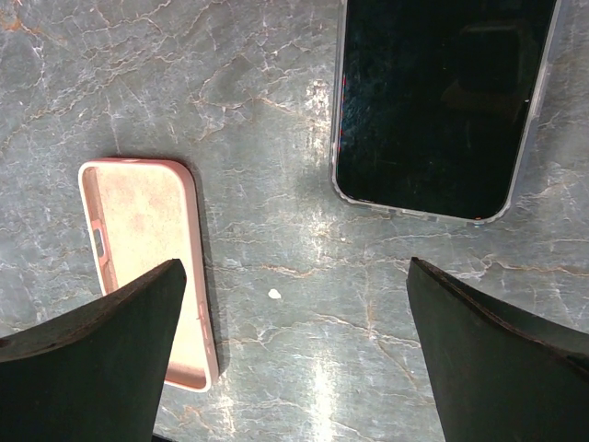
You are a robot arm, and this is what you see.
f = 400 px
**Question:** Compare the depth of the spot at (516, 144) and the spot at (105, 168). Which is farther?
**Answer:** the spot at (105, 168)

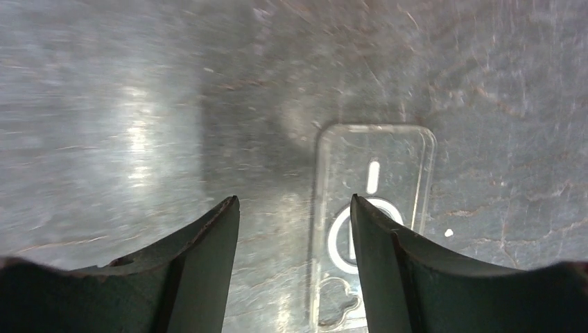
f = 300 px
**Question:** Compare the depth of the phone case seen at (374, 159) and the spot at (259, 85). Which is farther?
**Answer:** the phone case seen at (374, 159)

